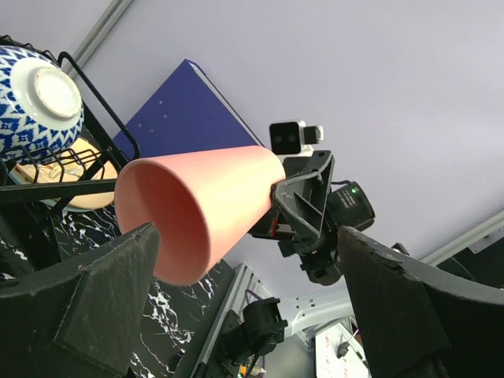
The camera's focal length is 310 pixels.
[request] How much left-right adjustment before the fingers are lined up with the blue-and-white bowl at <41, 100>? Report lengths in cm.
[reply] 19.0 cm to the left
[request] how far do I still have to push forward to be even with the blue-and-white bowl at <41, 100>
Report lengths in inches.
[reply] 6.2 in
